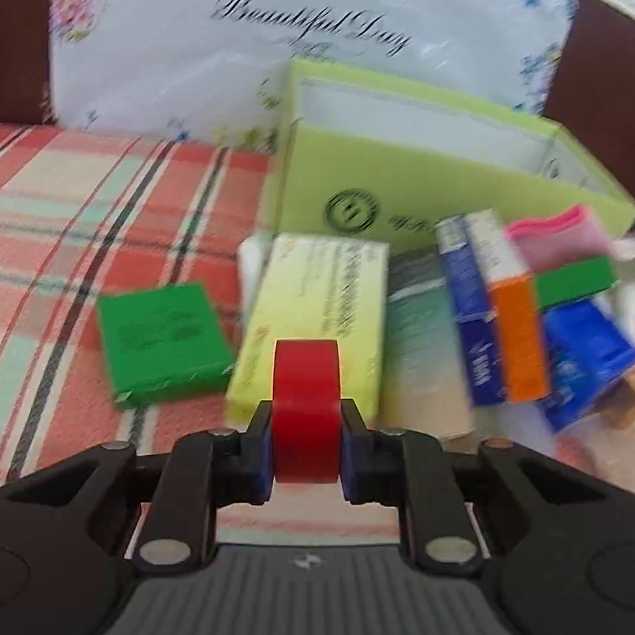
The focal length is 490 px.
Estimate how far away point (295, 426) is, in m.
0.121
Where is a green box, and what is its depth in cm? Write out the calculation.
Pixel: (167, 350)
Edge pixels: (104, 354), (221, 332)
Size in the image = √((221 - 104)² + (354 - 332)²) = 119 px
Actual size ≈ 5.7 cm
Depth = focal length × actual size / size in the image = 490 × 5.7 / 119 = 23.5 cm
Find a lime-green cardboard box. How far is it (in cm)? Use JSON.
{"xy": [377, 156], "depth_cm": 28.3}
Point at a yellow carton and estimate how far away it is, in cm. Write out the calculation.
Pixel: (322, 288)
Edge pixels: (247, 329), (382, 338)
Size in the image = √((382 - 247)² + (338 - 329)²) = 135 px
Actual size ≈ 6.6 cm
Depth = focal length × actual size / size in the image = 490 × 6.6 / 135 = 24.0 cm
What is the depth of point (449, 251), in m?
0.254
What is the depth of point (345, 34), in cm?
37.8
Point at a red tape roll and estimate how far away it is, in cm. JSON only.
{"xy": [304, 417], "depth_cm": 12.1}
